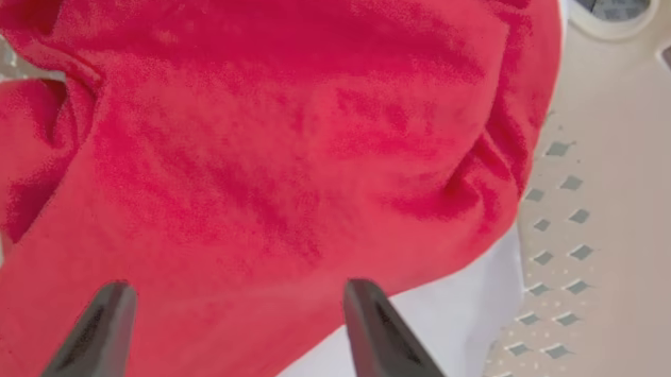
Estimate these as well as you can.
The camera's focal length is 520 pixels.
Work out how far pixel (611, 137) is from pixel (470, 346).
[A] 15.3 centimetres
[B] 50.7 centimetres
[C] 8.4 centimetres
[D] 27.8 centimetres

C

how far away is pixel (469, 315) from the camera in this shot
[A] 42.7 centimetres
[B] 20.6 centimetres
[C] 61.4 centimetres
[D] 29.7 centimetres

B

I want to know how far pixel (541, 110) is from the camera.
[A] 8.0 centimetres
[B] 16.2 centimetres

B

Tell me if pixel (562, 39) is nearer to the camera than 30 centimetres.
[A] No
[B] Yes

B

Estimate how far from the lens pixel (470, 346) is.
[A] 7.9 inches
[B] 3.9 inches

A

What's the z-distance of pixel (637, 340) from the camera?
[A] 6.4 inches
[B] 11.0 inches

A

